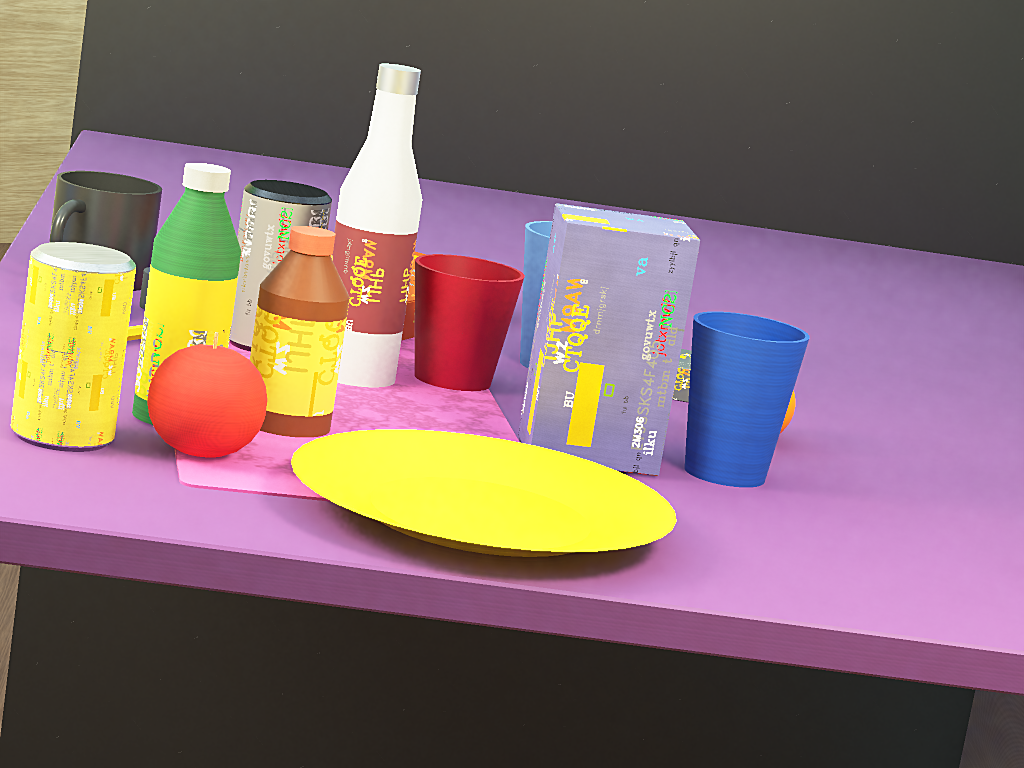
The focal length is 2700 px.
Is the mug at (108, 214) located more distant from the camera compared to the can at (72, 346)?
Yep
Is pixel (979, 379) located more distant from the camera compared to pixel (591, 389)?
Yep
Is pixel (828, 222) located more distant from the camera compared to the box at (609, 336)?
Yep
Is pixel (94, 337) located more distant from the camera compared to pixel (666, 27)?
Nope
